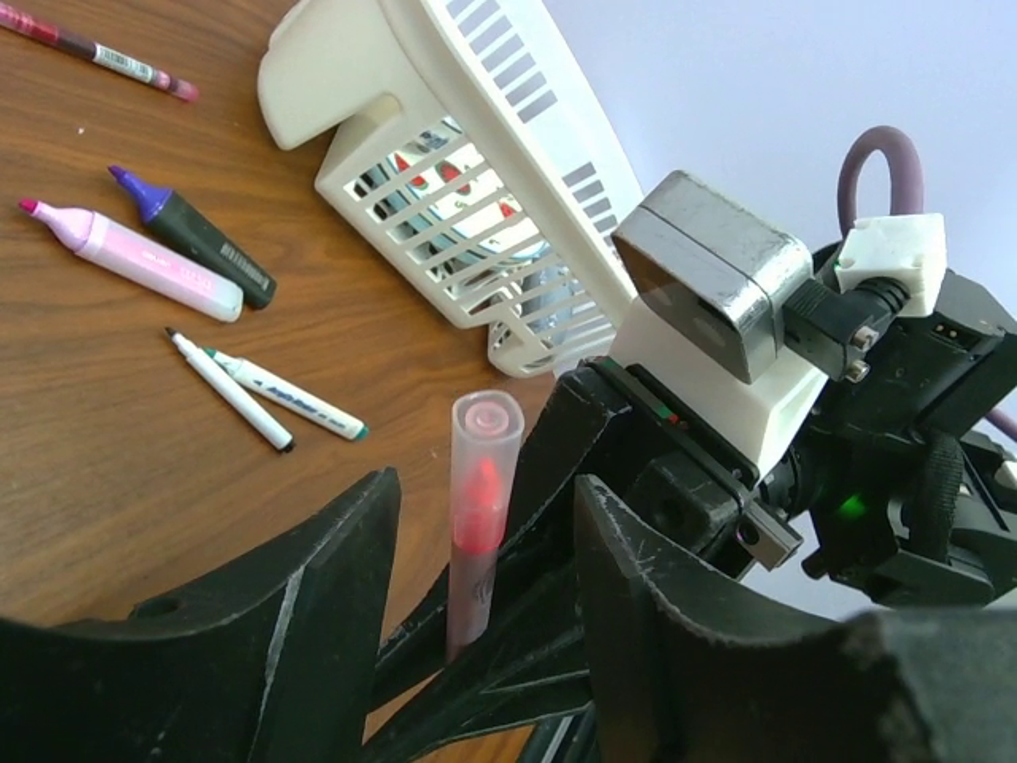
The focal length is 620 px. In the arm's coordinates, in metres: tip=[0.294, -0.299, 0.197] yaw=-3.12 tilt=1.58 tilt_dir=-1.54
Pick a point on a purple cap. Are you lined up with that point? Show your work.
Purple cap: at (150, 197)
Spot straight below the gripper: (89, 652)
Offset right in the image ≈ -0.074 m, ignoring height (the point only appears right of the landing spot because of the viewpoint)
Offset up in the image ≈ 0.199 m
Image right, in the arm's axes = (cos(yaw), sin(yaw)) = (cos(-3.12), sin(-3.12)) = (-1.000, -0.022)
Image up, in the arm's axes = (-sin(yaw), cos(yaw)) = (0.022, -1.000)
Move = offset right * image right + offset up * image up = -0.074 * (-1.000, -0.022) + 0.199 * (0.022, -1.000) = (0.078, -0.197) m
Target = tip + move = (0.294, -0.299) + (0.078, -0.197) = (0.372, -0.496) m
Distance to move = sqrt(0.078^2 + (-0.197)^2) = 0.212 m
Lined up (within 0.02 m)? 0.212 >= 0.02, so no
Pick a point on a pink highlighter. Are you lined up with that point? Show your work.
Pink highlighter: at (89, 234)
Spot straight below the gripper: (89, 652)
Offset right in the image ≈ -0.083 m
Offset up in the image ≈ 0.156 m
Image right, in the arm's axes = (cos(yaw), sin(yaw)) = (cos(-3.12), sin(-3.12)) = (-1.000, -0.022)
Image up, in the arm's axes = (-sin(yaw), cos(yaw)) = (0.022, -1.000)
Move = offset right * image right + offset up * image up = -0.083 * (-1.000, -0.022) + 0.156 * (0.022, -1.000) = (0.086, -0.154) m
Target = tip + move = (0.294, -0.299) + (0.086, -0.154) = (0.380, -0.453) m
Distance to move = sqrt(0.086^2 + (-0.154)^2) = 0.176 m
Lined up (within 0.02 m)? 0.176 >= 0.02, so no
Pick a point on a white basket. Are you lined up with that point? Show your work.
White basket: at (479, 166)
Spot straight below the gripper: (89, 652)
Offset right in the image ≈ 0.051 m
Offset up in the image ≈ 0.300 m
Image right, in the arm's axes = (cos(yaw), sin(yaw)) = (cos(-3.12), sin(-3.12)) = (-1.000, -0.022)
Image up, in the arm's axes = (-sin(yaw), cos(yaw)) = (0.022, -1.000)
Move = offset right * image right + offset up * image up = 0.051 * (-1.000, -0.022) + 0.300 * (0.022, -1.000) = (-0.044, -0.301) m
Target = tip + move = (0.294, -0.299) + (-0.044, -0.301) = (0.250, -0.600) m
Distance to move = sqrt((-0.044)^2 + (-0.301)^2) = 0.304 m
Lined up (within 0.02 m)? 0.304 >= 0.02, so no
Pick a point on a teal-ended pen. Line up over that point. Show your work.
Teal-ended pen: at (248, 374)
Spot straight below the gripper: (89, 652)
Offset right in the image ≈ 0.011 m
Offset up in the image ≈ 0.146 m
Image right, in the arm's axes = (cos(yaw), sin(yaw)) = (cos(-3.12), sin(-3.12)) = (-1.000, -0.022)
Image up, in the arm's axes = (-sin(yaw), cos(yaw)) = (0.022, -1.000)
Move = offset right * image right + offset up * image up = 0.011 * (-1.000, -0.022) + 0.146 * (0.022, -1.000) = (-0.008, -0.146) m
Target = tip + move = (0.294, -0.299) + (-0.008, -0.146) = (0.286, -0.445) m
Distance to move = sqrt((-0.008)^2 + (-0.146)^2) = 0.146 m
Lined up before the move (within 0.02 m)? 0.146 >= 0.02, so no
